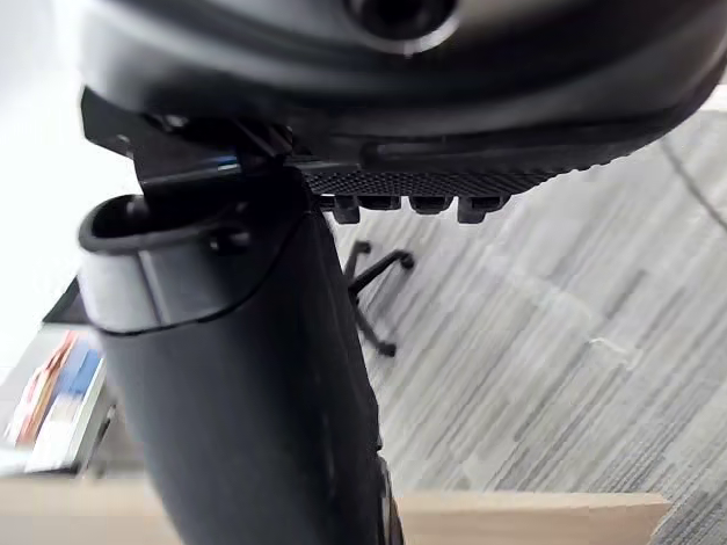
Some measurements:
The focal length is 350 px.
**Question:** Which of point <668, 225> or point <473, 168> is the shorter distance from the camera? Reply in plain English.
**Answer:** Out of point <668, 225> and point <473, 168>, closest to the camera is point <473, 168>.

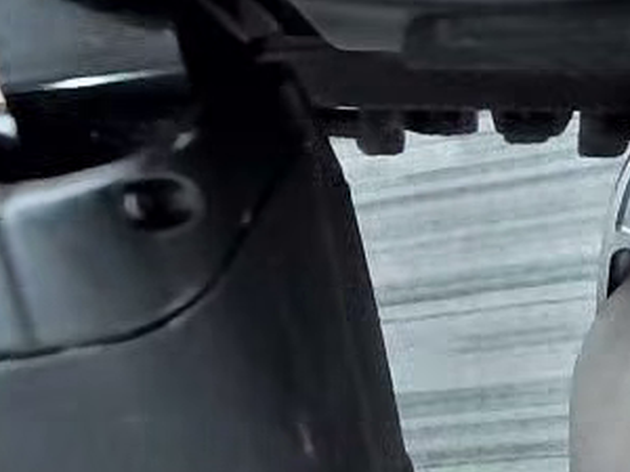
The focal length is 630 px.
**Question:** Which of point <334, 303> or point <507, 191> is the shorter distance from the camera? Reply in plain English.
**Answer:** Out of point <334, 303> and point <507, 191>, closest to the camera is point <334, 303>.

